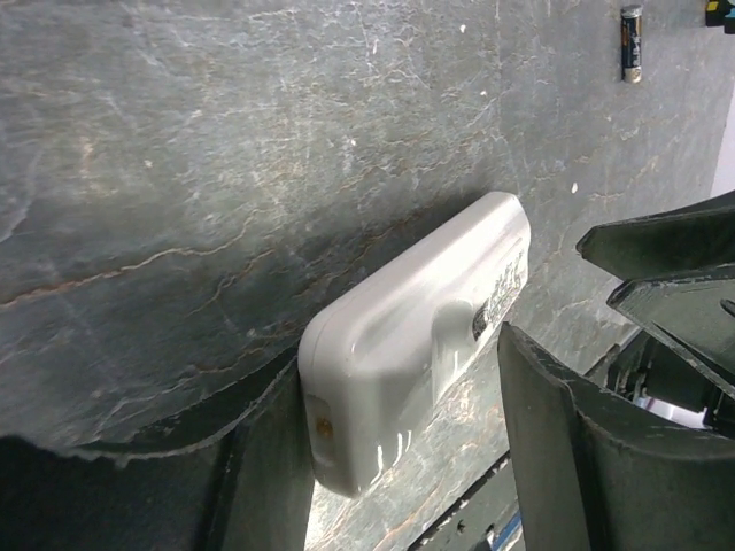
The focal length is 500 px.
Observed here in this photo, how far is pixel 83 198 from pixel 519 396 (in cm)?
10.2

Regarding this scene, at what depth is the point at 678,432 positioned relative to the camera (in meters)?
0.072

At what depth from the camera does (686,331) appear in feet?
0.537

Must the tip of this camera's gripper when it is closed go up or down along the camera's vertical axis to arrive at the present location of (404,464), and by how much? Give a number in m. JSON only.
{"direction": "down", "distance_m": 0.059}

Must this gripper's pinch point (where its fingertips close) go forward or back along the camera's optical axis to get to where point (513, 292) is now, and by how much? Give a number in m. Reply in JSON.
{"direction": "forward", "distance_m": 0.037}

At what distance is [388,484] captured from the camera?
0.200 metres

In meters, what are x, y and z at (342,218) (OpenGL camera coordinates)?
(-0.007, 0.017, -0.149)

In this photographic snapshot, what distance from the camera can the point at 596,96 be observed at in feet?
0.865

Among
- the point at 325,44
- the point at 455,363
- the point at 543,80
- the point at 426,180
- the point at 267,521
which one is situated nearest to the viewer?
the point at 267,521

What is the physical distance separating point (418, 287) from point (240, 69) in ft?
0.223

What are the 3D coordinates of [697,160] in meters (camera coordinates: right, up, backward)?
(0.354, 0.124, -0.493)

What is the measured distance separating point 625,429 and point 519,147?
6.52 inches

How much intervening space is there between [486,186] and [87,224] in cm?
14.6

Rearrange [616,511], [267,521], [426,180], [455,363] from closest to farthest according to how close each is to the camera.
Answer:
[616,511]
[267,521]
[455,363]
[426,180]

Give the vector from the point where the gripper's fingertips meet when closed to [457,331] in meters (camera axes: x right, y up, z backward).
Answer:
(0.013, 0.003, 0.000)

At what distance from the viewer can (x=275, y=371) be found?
0.112 metres

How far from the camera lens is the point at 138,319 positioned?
114mm

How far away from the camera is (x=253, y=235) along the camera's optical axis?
12.9cm

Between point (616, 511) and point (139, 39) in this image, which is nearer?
point (616, 511)

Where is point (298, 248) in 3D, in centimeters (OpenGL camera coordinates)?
(-1.9, 0.7, -14.0)

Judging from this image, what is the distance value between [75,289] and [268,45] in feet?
0.224

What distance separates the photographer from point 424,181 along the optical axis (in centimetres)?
17.2

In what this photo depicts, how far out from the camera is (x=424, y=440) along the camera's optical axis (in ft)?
0.698

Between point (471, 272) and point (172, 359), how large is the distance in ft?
0.284

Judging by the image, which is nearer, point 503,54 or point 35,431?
point 35,431

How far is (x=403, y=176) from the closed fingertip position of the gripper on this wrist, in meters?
0.055

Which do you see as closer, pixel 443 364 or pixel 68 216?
pixel 68 216
